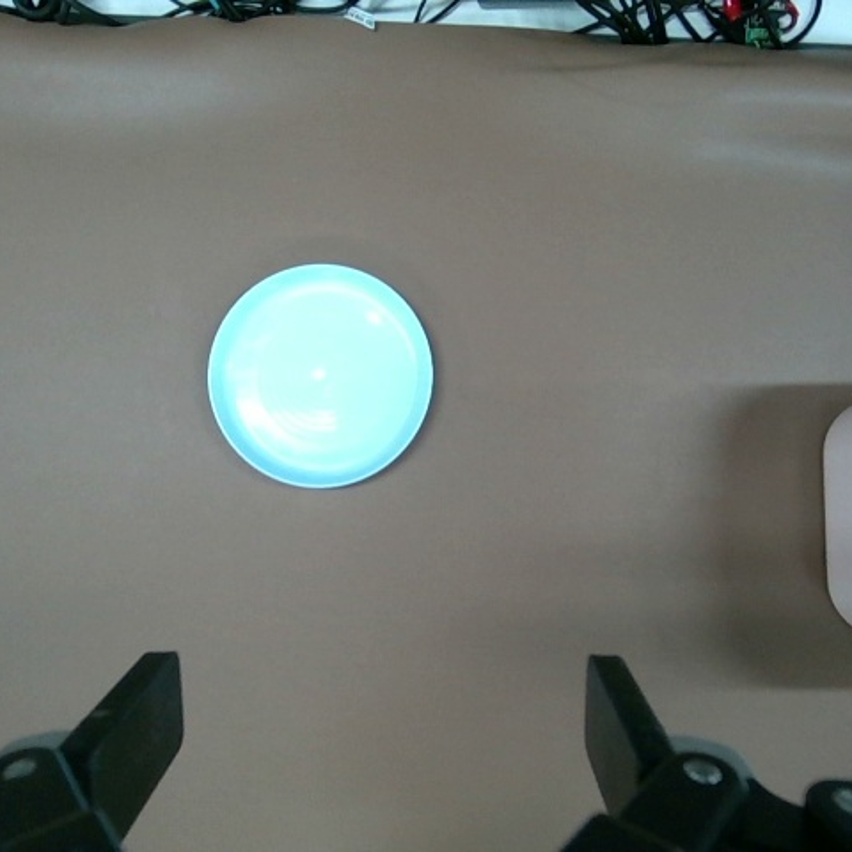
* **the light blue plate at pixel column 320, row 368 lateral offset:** Left by 8.0 centimetres.
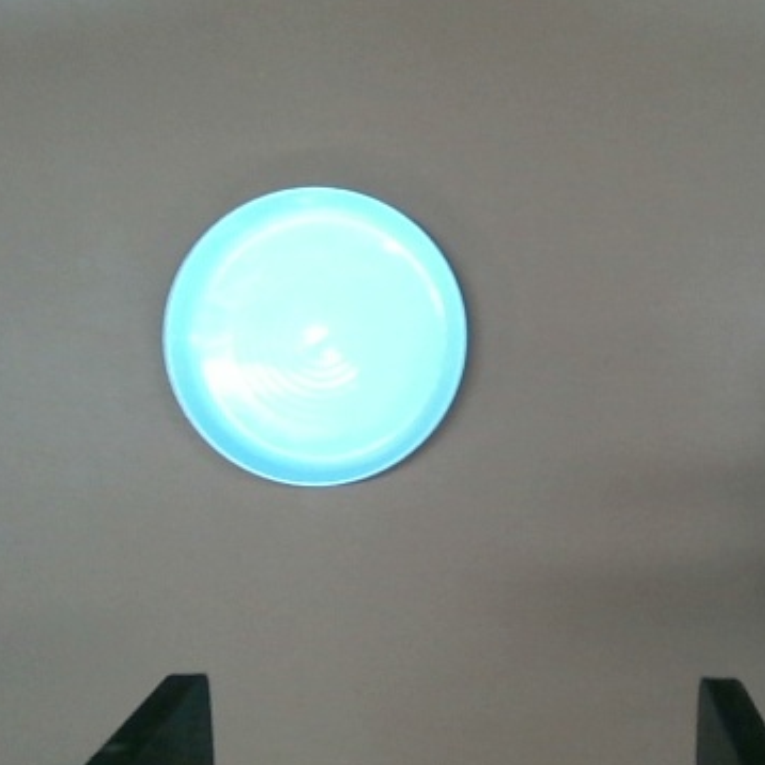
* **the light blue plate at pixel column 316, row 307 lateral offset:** Left by 11.1 centimetres.
